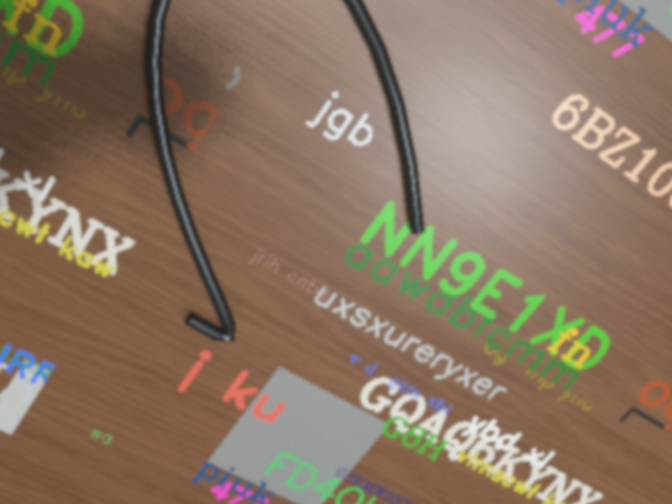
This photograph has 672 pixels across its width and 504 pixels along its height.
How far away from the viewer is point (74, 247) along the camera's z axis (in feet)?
1.277

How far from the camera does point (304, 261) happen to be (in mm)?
403

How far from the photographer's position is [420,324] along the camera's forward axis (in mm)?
422

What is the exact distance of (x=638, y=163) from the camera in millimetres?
399

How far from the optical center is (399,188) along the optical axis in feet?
1.289

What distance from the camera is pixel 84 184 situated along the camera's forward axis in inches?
14.90

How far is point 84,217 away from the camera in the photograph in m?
0.384

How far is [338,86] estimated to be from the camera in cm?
37.2
